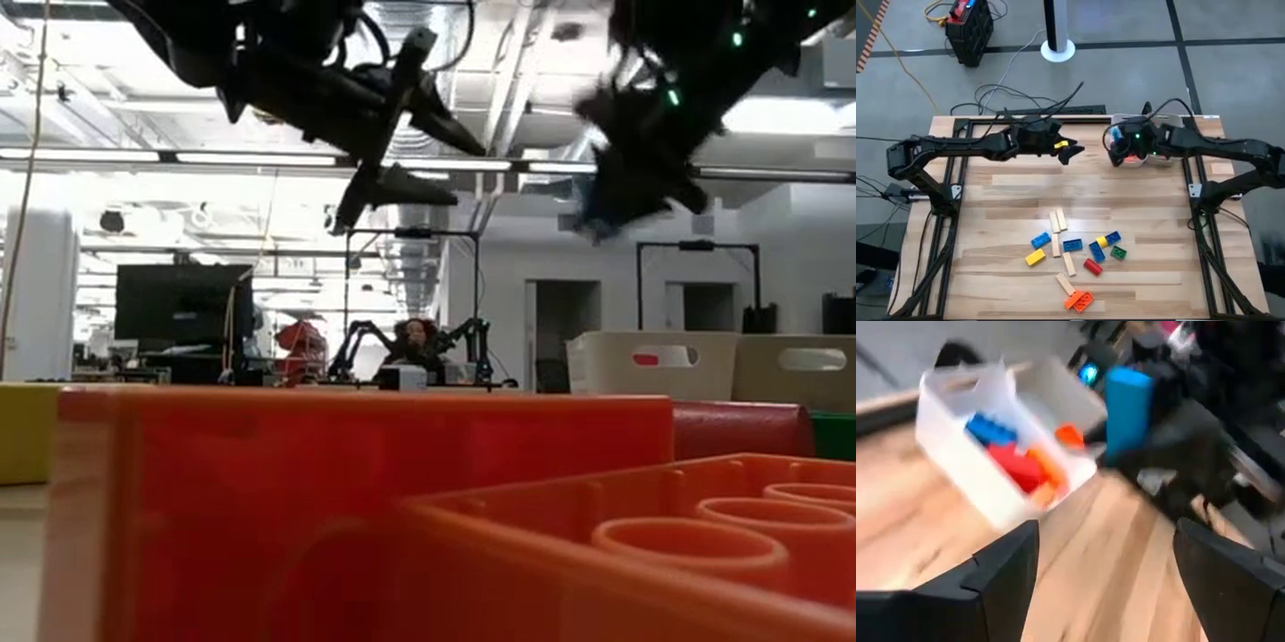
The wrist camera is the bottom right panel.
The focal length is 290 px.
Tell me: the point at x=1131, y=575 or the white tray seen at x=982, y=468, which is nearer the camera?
The white tray seen at x=982, y=468 is nearer the lens.

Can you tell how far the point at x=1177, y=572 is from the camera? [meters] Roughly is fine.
Its depth is about 0.47 m.

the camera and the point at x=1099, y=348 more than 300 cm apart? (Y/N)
N

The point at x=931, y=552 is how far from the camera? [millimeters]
281 mm.

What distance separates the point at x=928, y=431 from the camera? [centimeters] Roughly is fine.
Roughly 32 cm from the viewpoint.

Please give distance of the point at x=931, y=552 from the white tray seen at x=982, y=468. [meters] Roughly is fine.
It comes to 0.09 m.

